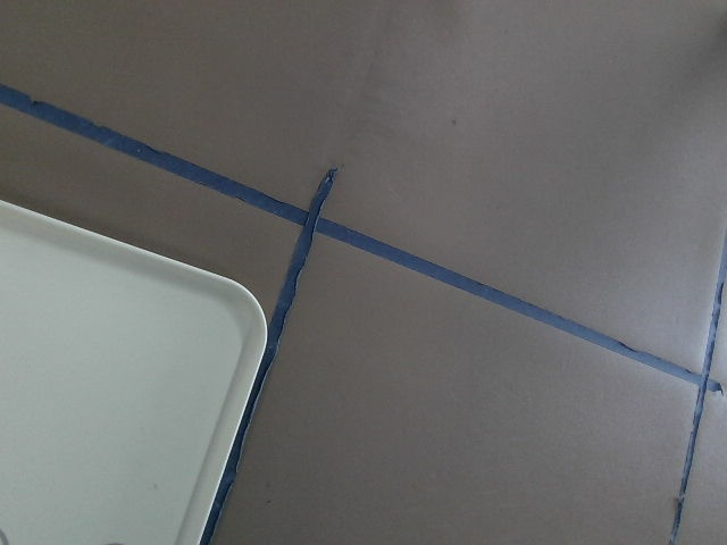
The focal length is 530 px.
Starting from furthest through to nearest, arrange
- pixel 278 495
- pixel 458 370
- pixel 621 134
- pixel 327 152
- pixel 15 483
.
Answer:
1. pixel 621 134
2. pixel 458 370
3. pixel 327 152
4. pixel 278 495
5. pixel 15 483

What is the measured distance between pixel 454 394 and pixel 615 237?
20.2cm

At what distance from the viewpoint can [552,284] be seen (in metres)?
0.42

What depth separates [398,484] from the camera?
35.9 cm

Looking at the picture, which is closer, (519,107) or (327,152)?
(327,152)

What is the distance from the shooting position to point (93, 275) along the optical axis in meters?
0.29

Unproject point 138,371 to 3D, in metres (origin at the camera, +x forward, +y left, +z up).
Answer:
(0.295, 0.126, -0.054)

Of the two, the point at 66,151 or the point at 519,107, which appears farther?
the point at 519,107

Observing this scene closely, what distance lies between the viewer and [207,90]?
1.047 feet

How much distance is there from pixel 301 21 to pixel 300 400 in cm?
24.6

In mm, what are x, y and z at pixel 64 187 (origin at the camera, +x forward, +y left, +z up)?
(286, 163, 48)

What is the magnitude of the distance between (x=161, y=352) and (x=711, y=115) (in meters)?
0.54

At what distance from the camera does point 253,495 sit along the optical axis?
0.32 meters

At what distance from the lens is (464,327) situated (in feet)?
1.26

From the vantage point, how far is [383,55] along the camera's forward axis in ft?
1.21

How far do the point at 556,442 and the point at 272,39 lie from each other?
0.36 m

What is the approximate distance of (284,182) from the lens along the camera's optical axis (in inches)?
13.23

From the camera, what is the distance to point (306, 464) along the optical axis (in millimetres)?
334

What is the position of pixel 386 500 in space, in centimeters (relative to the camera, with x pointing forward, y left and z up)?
(35.5, -1.5, -15.1)

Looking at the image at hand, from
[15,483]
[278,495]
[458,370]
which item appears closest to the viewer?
[15,483]

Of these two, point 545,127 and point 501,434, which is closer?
point 501,434

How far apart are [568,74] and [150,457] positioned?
419 mm

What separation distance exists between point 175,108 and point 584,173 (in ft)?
1.05
